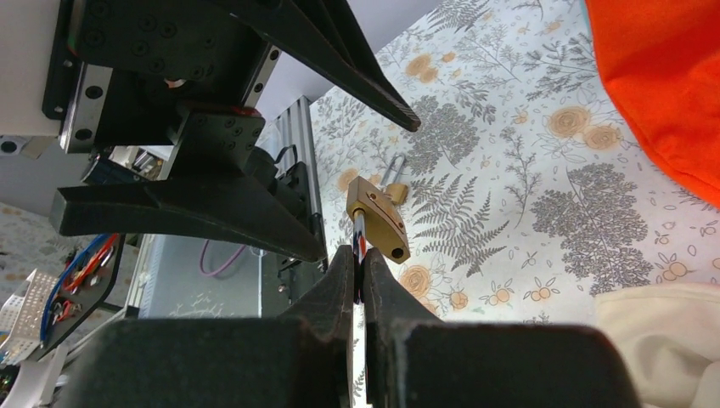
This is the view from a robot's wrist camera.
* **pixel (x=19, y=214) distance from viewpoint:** 191 cm
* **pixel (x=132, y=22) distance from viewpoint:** 13 cm
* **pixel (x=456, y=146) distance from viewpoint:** 46 cm
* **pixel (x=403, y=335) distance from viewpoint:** 4 cm
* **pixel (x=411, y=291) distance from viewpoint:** 41 cm
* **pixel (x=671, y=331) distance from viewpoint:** 21 cm
